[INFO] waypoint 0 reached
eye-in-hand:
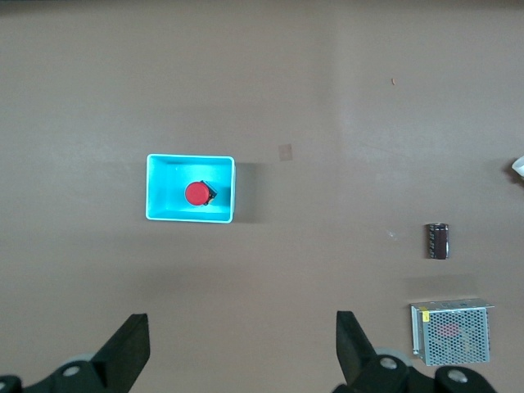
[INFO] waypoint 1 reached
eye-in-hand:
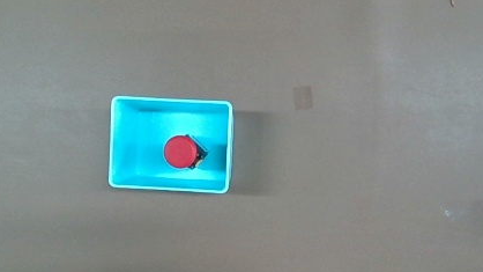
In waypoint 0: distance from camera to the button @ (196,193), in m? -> 0.502 metres
